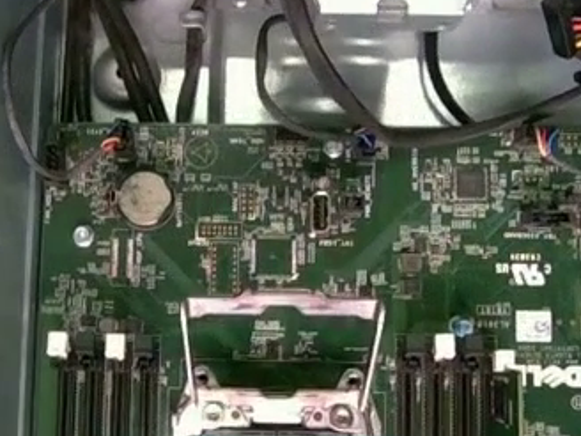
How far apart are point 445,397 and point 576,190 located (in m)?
0.093

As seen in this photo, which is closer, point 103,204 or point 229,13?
point 103,204

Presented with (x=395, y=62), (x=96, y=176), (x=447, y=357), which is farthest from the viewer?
(x=395, y=62)

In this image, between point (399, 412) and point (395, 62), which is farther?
point (395, 62)

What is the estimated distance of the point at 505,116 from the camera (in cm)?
26.6

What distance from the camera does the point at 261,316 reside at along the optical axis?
25.8 centimetres

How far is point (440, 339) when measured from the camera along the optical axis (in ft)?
0.799

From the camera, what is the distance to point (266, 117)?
285 mm

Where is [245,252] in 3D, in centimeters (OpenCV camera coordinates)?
(-1.7, 1.3, 26.4)

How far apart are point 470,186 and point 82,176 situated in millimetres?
147

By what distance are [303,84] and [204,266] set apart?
8.5 cm

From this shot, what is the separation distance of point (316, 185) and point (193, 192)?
4.7 centimetres

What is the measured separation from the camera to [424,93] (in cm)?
28.7

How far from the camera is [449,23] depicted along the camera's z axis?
19.9 centimetres

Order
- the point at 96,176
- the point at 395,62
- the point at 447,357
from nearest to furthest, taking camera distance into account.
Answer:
the point at 447,357 → the point at 96,176 → the point at 395,62

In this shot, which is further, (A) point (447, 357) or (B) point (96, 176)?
(B) point (96, 176)

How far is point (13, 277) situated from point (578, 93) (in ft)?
0.696

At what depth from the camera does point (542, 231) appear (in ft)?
0.883

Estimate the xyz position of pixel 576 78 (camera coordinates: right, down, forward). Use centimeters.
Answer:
(11.5, -5.6, 29.2)

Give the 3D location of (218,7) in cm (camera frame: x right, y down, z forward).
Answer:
(-3.0, -8.6, 29.0)

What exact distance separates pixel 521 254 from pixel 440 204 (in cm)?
3.5

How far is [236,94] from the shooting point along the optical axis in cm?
28.7

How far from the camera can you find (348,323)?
0.835ft
